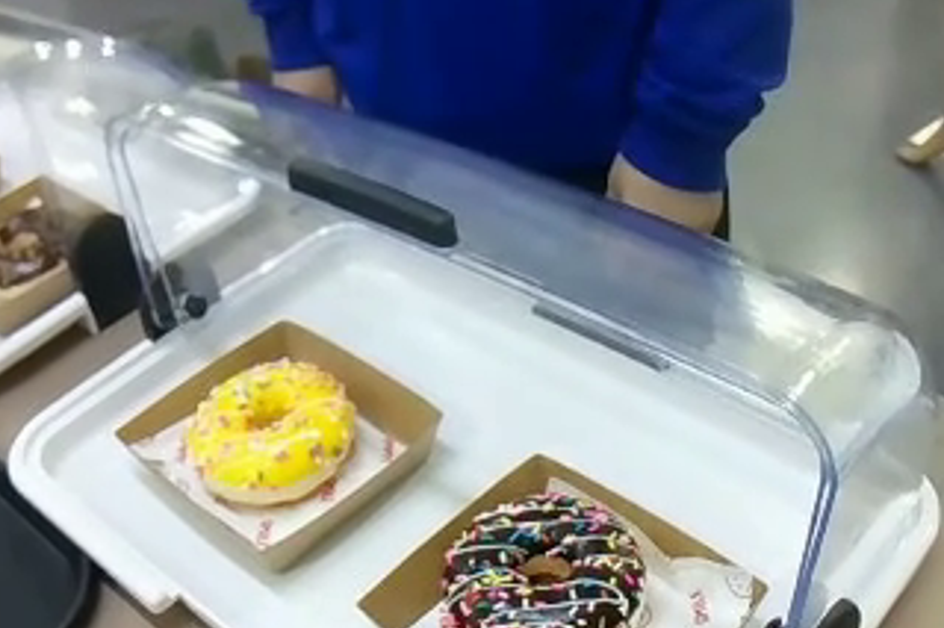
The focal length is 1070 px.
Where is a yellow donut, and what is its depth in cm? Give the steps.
Position in the image: (275, 428)
Endpoints: (201, 470), (346, 398)
Span in pixels = √((346 - 201)² + (470 - 398)²) = 162 px
Actual span ≈ 8.8 cm
Depth = focal length · actual span / span in pixels = 1070 · 8.8 / 162 = 58.1 cm
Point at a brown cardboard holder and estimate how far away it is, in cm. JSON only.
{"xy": [384, 405], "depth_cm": 59.4}
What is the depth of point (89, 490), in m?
0.594
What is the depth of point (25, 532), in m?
0.586
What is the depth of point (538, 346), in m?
0.644
